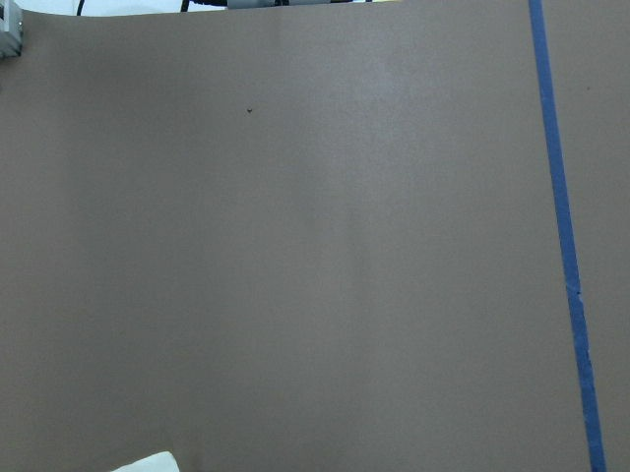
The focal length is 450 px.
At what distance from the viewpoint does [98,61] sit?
0.327 metres

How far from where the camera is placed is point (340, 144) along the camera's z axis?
323 millimetres

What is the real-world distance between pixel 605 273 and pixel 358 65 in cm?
22.7

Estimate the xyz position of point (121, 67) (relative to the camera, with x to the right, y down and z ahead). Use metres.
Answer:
(-0.140, -0.120, 0.327)

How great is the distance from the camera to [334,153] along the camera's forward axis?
322 mm

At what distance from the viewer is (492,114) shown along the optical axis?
32.9 centimetres

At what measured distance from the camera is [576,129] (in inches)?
12.95

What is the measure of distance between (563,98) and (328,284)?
22.0 cm

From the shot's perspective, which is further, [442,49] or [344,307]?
[442,49]

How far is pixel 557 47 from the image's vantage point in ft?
1.109

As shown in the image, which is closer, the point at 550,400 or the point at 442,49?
the point at 550,400

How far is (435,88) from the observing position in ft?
1.086

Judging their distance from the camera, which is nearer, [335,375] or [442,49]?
[335,375]

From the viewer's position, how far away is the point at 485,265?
1.026 feet

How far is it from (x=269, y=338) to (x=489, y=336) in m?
0.148

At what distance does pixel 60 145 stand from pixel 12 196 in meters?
0.047

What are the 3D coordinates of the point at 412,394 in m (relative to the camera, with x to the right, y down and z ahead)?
(0.063, 0.105, 0.299)

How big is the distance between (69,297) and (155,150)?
11.4 centimetres

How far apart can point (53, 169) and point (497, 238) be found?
31.1 centimetres

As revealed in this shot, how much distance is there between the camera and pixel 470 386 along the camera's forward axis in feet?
0.986

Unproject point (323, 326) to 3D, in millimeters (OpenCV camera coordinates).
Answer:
(5, 62, 304)
